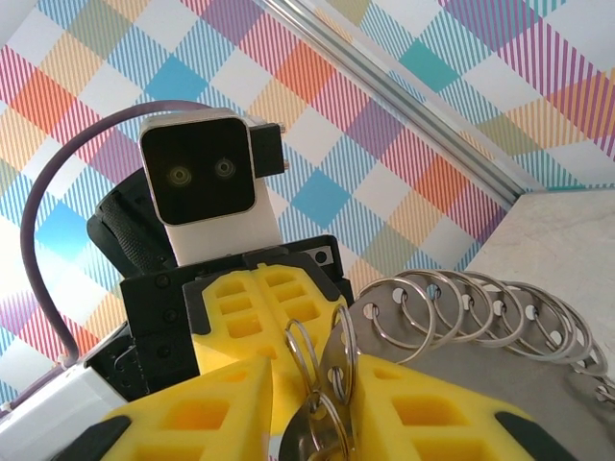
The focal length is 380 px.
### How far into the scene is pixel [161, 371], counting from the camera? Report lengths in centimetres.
roughly 15.8 centimetres

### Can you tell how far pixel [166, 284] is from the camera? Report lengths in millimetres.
roughly 156 millimetres

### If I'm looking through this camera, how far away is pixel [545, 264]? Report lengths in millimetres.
roughly 535 millimetres

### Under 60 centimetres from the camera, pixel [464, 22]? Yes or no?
yes

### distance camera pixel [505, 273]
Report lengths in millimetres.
roughly 598 millimetres

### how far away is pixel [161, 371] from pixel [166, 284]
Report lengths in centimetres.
roughly 3.7 centimetres

